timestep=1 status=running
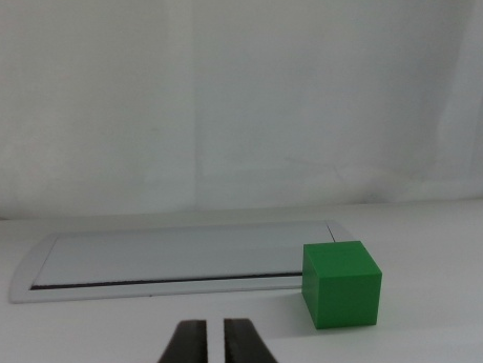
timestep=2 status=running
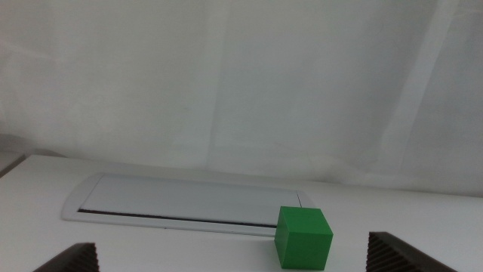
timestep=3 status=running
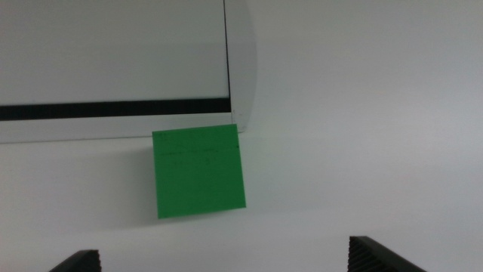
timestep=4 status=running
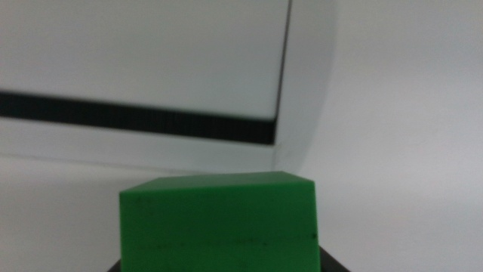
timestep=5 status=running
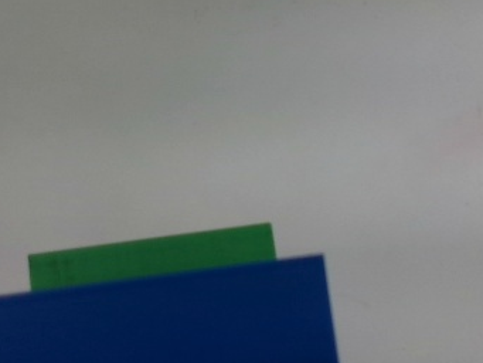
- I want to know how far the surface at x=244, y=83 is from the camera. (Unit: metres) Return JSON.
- {"answer_m": 0.230}
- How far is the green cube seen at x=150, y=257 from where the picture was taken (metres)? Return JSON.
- {"answer_m": 0.163}
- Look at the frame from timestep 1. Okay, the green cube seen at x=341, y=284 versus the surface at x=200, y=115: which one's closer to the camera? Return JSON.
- {"answer": "green cube seen at x=341, y=284"}
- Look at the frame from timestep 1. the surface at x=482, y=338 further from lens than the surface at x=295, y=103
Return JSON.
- {"answer": false}
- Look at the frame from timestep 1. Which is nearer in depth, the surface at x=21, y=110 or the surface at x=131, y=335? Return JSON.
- {"answer": "surface at x=131, y=335"}
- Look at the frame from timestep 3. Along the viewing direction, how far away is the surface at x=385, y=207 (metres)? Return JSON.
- {"answer_m": 0.252}
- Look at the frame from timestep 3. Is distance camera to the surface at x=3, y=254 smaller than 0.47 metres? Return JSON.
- {"answer": true}
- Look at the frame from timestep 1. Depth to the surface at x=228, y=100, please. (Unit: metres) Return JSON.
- {"answer_m": 0.518}
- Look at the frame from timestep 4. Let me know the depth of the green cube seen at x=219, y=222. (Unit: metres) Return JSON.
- {"answer_m": 0.086}
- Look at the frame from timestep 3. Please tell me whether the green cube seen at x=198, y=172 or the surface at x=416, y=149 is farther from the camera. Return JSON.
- {"answer": "surface at x=416, y=149"}
